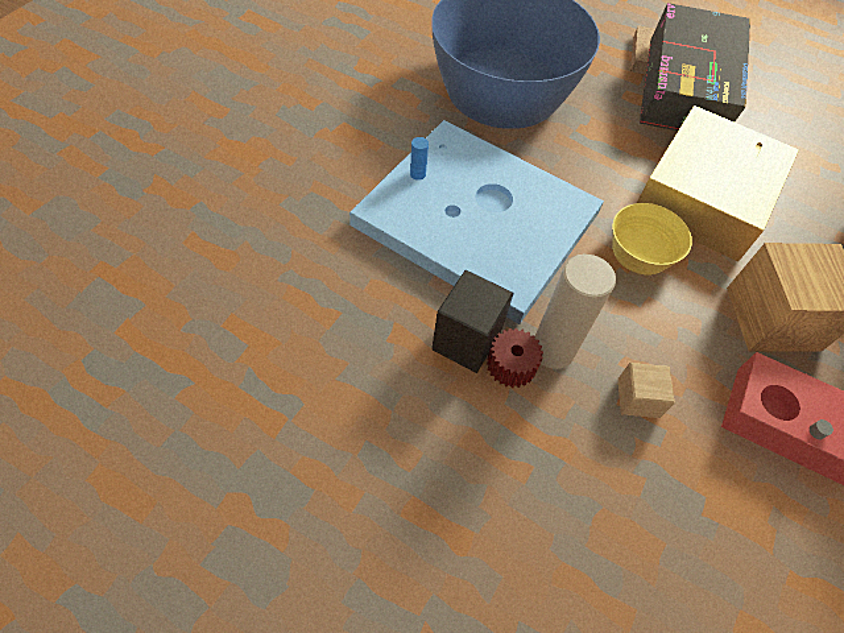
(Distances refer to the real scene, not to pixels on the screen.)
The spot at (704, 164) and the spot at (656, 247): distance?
around 75 millimeters
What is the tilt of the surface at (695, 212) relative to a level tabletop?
around 90°
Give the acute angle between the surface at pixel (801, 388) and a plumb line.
around 89°
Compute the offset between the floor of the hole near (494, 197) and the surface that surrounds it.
around 7 millimeters
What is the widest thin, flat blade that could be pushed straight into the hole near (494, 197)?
around 29 millimeters
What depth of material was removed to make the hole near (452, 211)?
around 6 millimeters
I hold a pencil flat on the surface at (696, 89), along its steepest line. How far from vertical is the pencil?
around 79°
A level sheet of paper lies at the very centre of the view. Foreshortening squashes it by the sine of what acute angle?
around 58°
